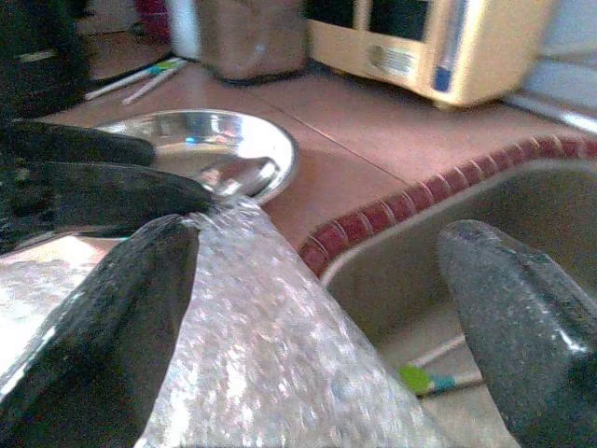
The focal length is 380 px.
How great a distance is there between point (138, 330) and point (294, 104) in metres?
0.35

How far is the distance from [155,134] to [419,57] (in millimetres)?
233

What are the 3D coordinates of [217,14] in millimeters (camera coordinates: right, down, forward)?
(-81, -209, 384)

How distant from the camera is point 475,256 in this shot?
0.08 m

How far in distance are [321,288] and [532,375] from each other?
9.0 centimetres

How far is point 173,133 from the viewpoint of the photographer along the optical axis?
286 millimetres

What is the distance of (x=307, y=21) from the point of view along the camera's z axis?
16.59 inches

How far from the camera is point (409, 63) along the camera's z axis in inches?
13.23

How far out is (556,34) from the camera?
374 mm

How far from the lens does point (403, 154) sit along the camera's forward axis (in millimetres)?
295

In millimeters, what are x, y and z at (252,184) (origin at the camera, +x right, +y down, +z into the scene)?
(-26, -20, 226)

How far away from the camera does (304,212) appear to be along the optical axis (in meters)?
0.23

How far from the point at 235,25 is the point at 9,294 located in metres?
0.34

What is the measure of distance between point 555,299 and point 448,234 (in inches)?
1.32

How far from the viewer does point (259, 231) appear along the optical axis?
17.0cm

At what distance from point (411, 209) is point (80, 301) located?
216 millimetres

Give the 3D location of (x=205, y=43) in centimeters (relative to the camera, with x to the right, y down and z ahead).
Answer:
(-10.4, -20.0, 43.0)

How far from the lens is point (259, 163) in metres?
0.25

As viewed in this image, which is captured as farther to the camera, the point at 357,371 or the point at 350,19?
the point at 350,19

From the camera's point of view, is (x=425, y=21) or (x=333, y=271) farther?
(x=425, y=21)

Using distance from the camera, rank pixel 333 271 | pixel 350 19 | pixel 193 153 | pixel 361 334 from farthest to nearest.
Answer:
pixel 350 19 → pixel 193 153 → pixel 333 271 → pixel 361 334

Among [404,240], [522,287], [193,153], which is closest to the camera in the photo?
[522,287]

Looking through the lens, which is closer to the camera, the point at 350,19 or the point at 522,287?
the point at 522,287
